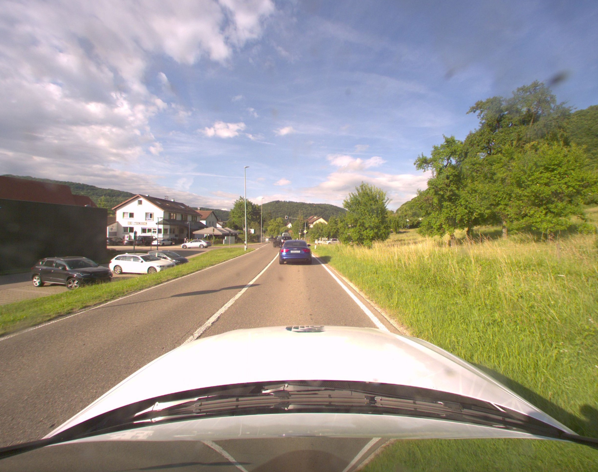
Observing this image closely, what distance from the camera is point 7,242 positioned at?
19.3 metres

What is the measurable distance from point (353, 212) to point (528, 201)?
1382 centimetres

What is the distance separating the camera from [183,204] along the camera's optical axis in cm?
6527

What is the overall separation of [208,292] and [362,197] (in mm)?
19594

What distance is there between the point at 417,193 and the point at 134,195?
2077 inches

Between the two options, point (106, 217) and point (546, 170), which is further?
point (106, 217)

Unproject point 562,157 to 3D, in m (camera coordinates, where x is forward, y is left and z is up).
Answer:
(13.45, -15.10, 4.42)

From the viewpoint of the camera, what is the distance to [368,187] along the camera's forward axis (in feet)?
75.6

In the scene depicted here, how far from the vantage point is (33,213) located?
2070 cm

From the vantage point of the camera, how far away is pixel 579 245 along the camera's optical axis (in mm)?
8606

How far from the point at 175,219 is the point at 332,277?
53.9 metres

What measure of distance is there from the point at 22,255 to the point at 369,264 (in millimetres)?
27858

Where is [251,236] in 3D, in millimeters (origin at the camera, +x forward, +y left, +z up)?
(55256, 11023, -74)

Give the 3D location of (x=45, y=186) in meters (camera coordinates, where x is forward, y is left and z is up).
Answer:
(60.11, 63.32, 12.30)

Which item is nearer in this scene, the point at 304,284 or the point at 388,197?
the point at 304,284

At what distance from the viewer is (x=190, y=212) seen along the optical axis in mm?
60480

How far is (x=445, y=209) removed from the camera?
17178mm

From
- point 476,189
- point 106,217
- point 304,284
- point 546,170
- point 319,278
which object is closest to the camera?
point 304,284

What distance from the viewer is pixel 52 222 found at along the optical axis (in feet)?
72.5

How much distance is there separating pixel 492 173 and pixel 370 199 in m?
13.6

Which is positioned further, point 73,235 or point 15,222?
point 73,235

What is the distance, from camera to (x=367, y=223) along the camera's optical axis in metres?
21.6

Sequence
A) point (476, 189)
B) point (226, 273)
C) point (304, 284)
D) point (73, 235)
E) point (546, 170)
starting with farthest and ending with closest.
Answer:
point (73, 235)
point (476, 189)
point (546, 170)
point (226, 273)
point (304, 284)
